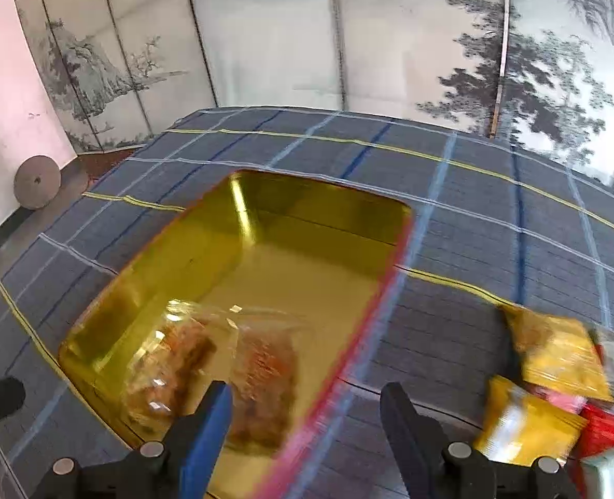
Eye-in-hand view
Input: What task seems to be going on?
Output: Wrapped snacks seem to be getting moved into or out of a tin.
Input: Checking: how far is the painted folding screen located at (363, 31) from my camera right now in mm? Tell me briefly.
Output: 796 millimetres or so.
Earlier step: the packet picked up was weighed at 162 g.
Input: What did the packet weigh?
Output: 162 g
Input: Depth estimate for the gold tin located at (259, 233), please. In mm, please. Tell me briefly.
Output: 307 millimetres.
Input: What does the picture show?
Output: A gripper is over a table with a dark checked cloth, where an open gold-lined tin holds two clear-wrapped brown items and more colourful packets lie to the right.
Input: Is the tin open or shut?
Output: Open
